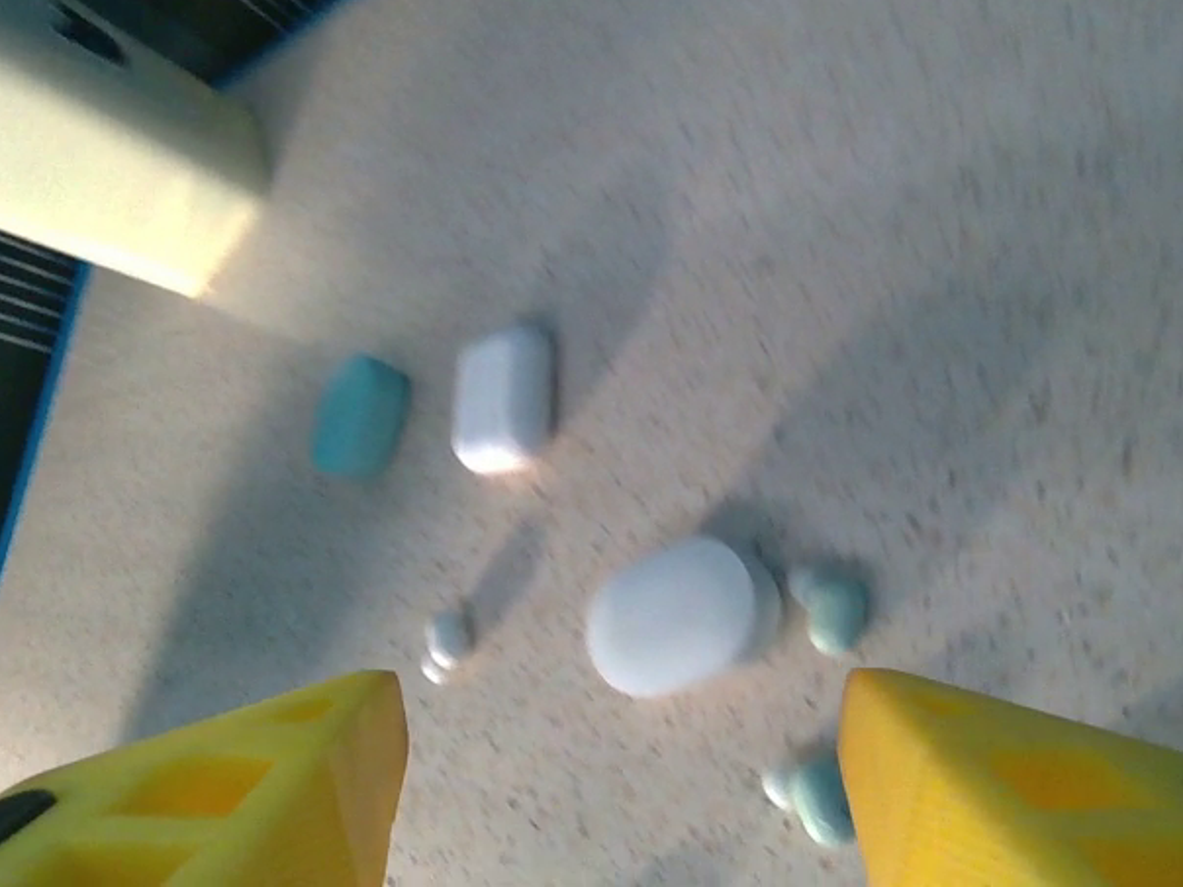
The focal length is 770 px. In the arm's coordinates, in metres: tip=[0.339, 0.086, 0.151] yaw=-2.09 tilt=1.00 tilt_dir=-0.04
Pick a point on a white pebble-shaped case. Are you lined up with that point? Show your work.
White pebble-shaped case: at (670, 619)
Spot straight below the gripper: (931, 721)
Offset right in the image ≈ -0.062 m
Offset up in the image ≈ 0.029 m
Image right, in the arm's axes = (cos(yaw), sin(yaw)) = (cos(-2.09), sin(-2.09)) = (-0.496, -0.868)
Image up, in the arm's axes = (-sin(yaw), cos(yaw)) = (0.868, -0.496)
Move = offset right · image right + offset up · image up = -0.062 · (-0.496, -0.868) + 0.029 · (0.868, -0.496) = (0.056, 0.039) m
Target = tip + move = (0.339, 0.086) + (0.056, 0.039) = (0.395, 0.125) m
Length of the move = √(0.056² + 0.039²) = 0.068 m
Lined up (within 0.02 m)? 0.068 ≥ 0.02, so no
